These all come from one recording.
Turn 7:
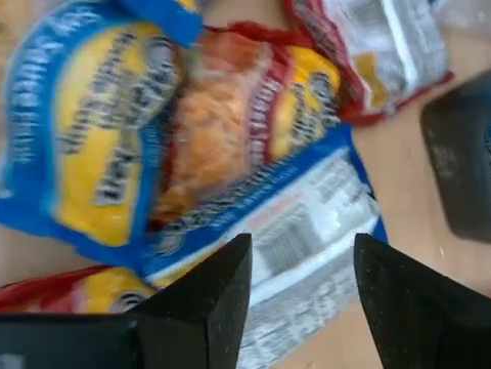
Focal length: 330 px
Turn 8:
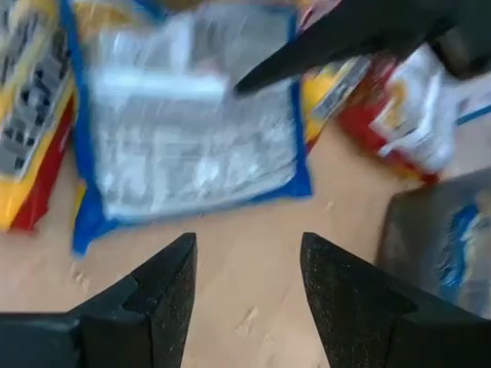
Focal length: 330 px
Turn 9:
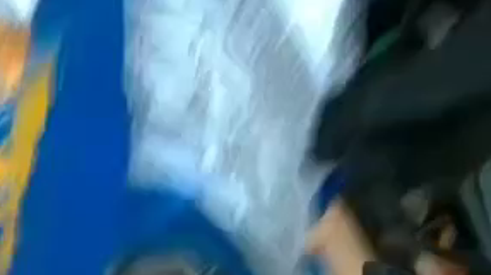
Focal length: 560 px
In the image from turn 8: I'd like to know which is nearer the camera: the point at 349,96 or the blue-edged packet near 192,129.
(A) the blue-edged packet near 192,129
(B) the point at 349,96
(A) the blue-edged packet near 192,129
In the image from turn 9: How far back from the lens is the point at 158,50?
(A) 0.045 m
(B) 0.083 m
(B) 0.083 m
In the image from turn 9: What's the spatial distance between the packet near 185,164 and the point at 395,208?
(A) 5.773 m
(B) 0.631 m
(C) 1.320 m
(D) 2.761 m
(B) 0.631 m
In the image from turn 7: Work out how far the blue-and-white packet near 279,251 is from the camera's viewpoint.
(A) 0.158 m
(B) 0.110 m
(A) 0.158 m
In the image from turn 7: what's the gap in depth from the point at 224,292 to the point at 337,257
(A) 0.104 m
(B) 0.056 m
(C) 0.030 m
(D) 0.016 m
(A) 0.104 m
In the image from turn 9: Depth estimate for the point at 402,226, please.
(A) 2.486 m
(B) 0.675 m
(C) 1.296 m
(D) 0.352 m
(B) 0.675 m
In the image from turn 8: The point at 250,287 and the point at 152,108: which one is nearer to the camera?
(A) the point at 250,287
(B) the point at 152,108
(B) the point at 152,108
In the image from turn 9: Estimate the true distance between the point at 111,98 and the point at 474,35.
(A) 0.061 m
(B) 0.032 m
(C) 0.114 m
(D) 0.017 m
(C) 0.114 m
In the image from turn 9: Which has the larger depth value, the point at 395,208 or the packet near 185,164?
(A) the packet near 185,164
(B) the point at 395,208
(B) the point at 395,208
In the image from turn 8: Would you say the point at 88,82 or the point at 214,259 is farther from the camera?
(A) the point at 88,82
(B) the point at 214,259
(B) the point at 214,259
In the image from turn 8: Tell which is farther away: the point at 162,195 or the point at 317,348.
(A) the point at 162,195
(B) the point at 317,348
(B) the point at 317,348
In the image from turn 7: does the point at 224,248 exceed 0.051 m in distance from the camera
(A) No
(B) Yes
(B) Yes
